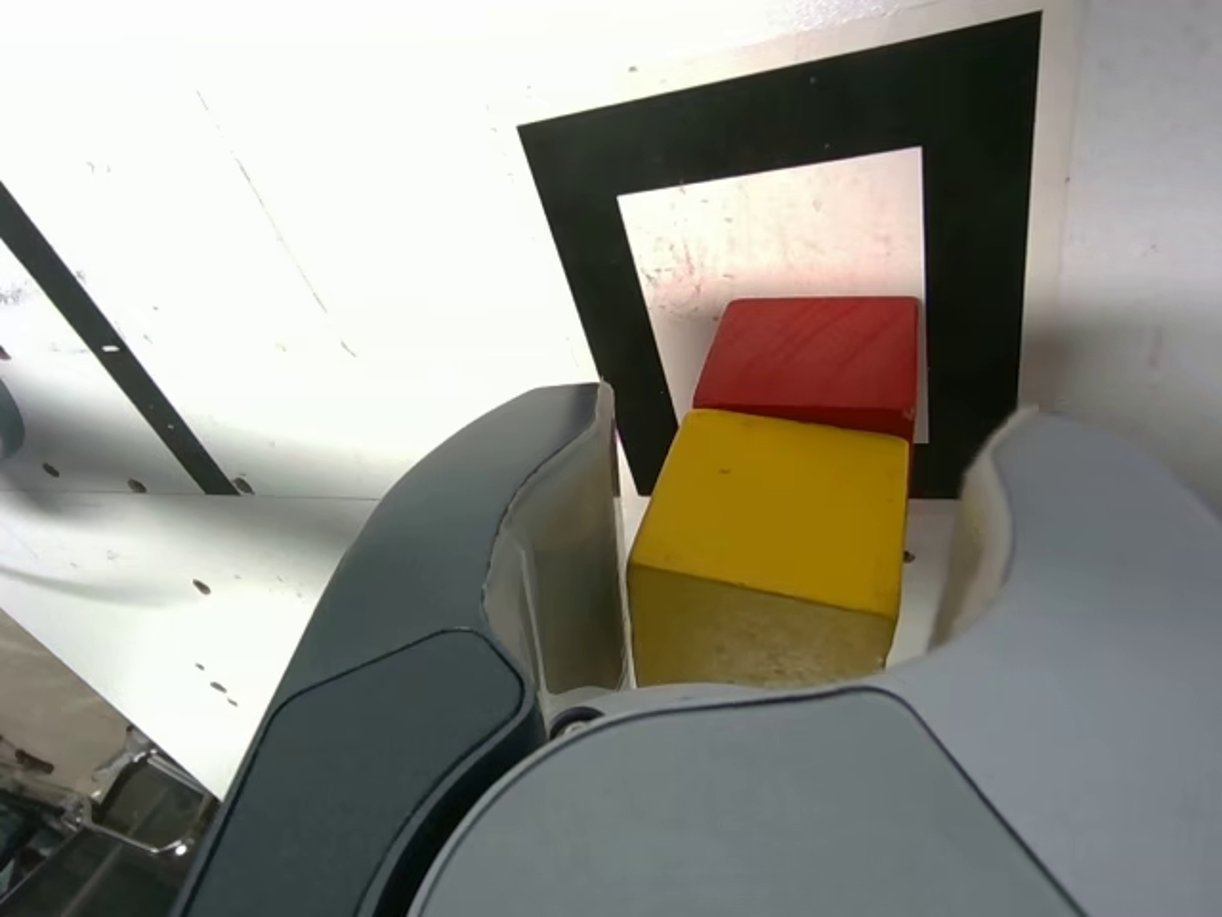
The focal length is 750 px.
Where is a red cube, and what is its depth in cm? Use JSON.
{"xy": [816, 362], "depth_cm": 14.5}
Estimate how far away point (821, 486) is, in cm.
12.4
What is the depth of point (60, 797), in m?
3.029
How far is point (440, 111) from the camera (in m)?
0.162
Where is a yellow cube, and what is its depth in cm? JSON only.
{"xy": [766, 562], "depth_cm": 11.5}
